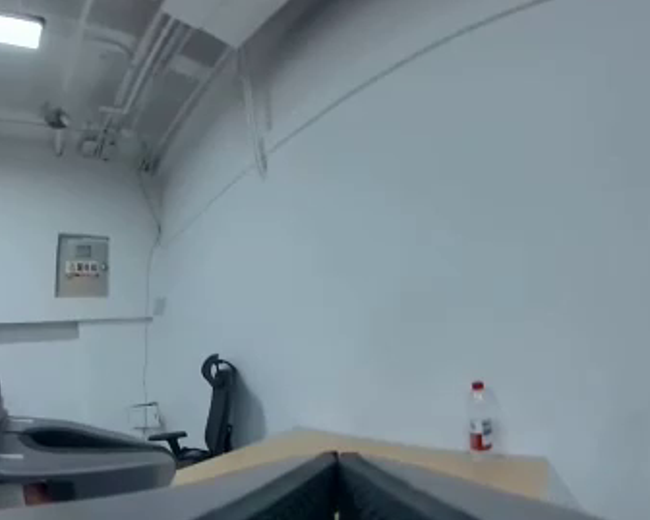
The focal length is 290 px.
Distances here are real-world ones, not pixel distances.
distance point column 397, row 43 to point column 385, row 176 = 24.6 in
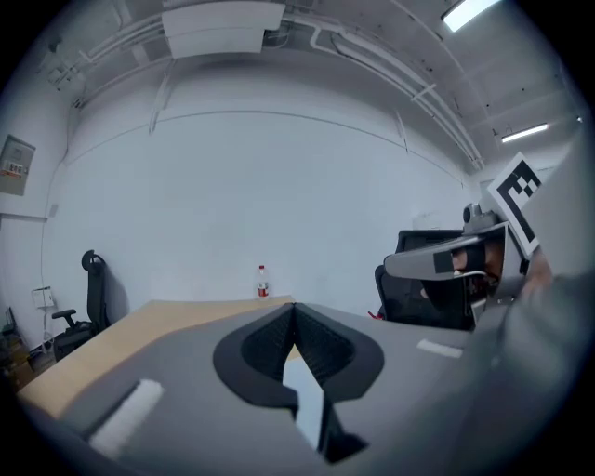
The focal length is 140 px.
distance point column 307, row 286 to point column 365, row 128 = 65.4 in
